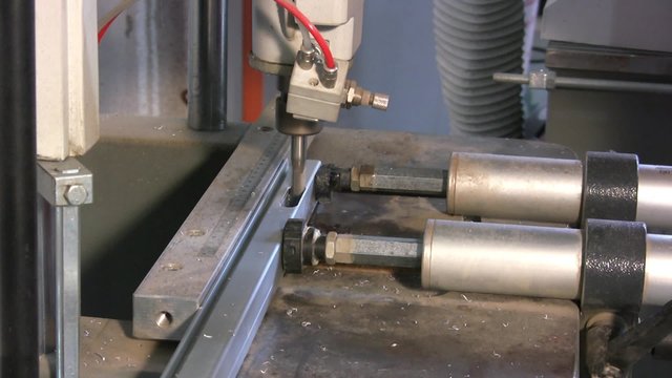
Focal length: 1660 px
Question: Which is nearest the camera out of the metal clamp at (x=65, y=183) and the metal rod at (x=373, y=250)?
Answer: the metal clamp

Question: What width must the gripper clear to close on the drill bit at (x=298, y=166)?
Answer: about 1.0 centimetres

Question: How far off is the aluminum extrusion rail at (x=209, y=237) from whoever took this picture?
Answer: about 119.4 centimetres

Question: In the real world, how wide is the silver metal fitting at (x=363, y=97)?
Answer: about 1.1 centimetres

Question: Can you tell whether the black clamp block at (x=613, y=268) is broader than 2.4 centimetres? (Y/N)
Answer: Y

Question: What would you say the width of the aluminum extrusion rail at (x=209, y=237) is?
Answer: about 4.3 centimetres

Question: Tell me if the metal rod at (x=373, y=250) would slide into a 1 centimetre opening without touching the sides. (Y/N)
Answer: N

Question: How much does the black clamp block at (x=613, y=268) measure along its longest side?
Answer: about 6.3 centimetres

